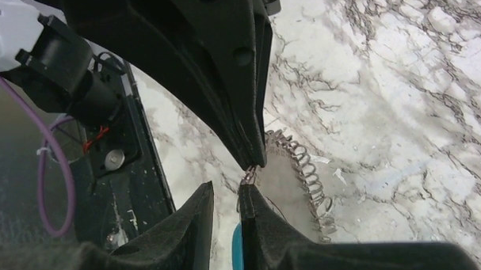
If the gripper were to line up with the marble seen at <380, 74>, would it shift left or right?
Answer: right
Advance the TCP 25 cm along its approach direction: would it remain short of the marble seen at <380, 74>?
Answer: no
